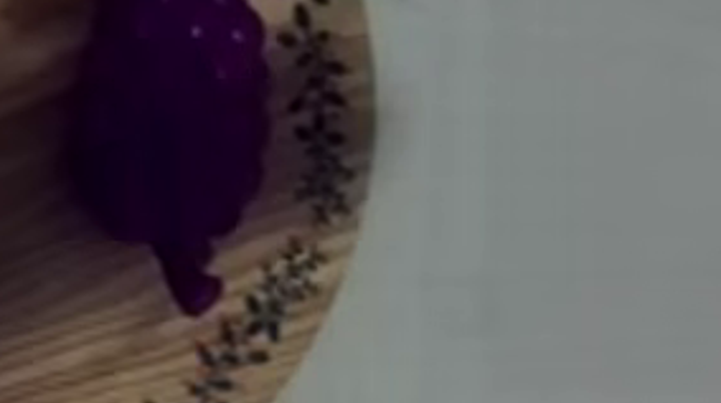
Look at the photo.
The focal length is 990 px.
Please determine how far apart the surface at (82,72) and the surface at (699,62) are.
About 25.8 centimeters apart.

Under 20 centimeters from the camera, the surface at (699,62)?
No.

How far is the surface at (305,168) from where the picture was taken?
I'd estimate 34.1 centimeters.

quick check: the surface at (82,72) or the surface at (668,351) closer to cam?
Going with the surface at (82,72).

